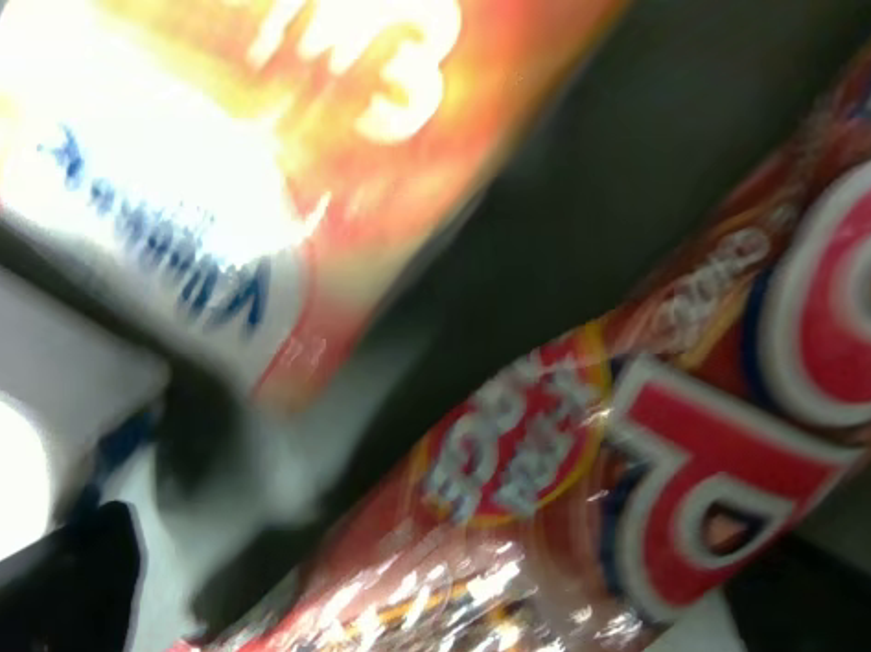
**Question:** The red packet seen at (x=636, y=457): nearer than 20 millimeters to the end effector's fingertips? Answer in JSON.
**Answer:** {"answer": false}

